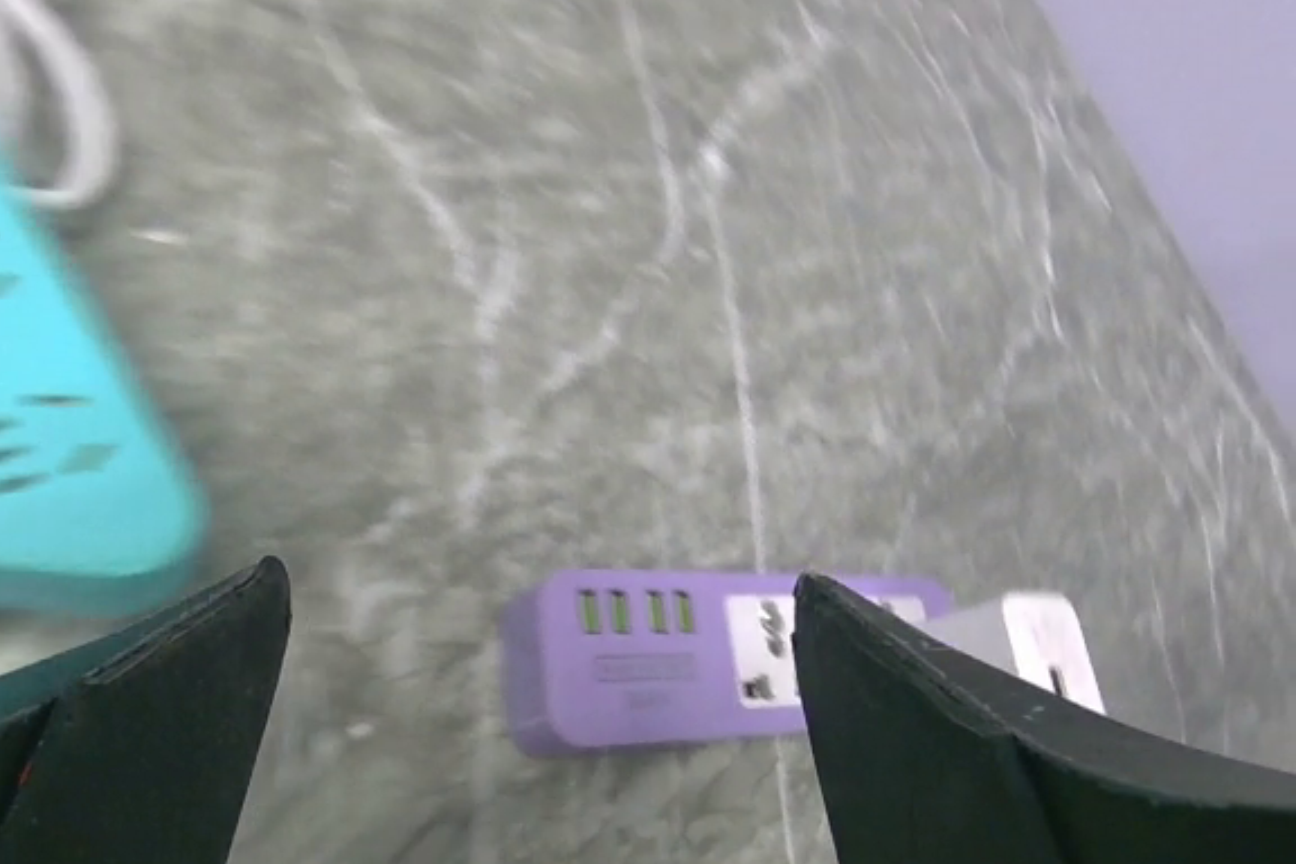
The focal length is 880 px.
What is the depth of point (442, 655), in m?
0.26
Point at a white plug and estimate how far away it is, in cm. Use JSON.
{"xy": [1022, 635], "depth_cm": 23.9}
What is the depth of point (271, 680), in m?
0.14
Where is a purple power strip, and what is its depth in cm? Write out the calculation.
Pixel: (624, 658)
Opposite edges: (648, 571), (656, 746)
Size in pixels = √((656 - 648)² + (746 - 571)²) = 175 px
True size ≈ 4.9 cm
Depth = focal length × true size / size in pixels = 880 × 4.9 / 175 = 24.6 cm
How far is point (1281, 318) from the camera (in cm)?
54.8
